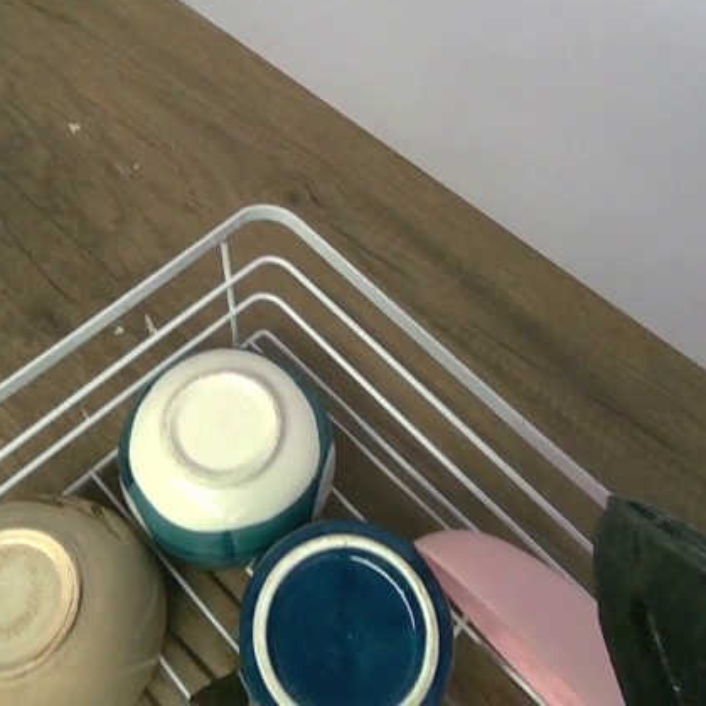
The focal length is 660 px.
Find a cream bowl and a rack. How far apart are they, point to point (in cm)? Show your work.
Cream bowl: pixel (224, 445), depth: about 30.8 cm
Rack: pixel (423, 465), depth: about 39.1 cm
Offset in the image plane: about 11.6 cm
Depth offset = 39.1 - 30.8 = 8.3 cm
Total distance = sqrt(offset in the image plane^2 + depth offset^2) = sqrt(11.6^2 + 8.3^2) = 14.3 cm
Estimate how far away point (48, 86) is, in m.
0.524
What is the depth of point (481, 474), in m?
0.391
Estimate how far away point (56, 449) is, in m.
0.348
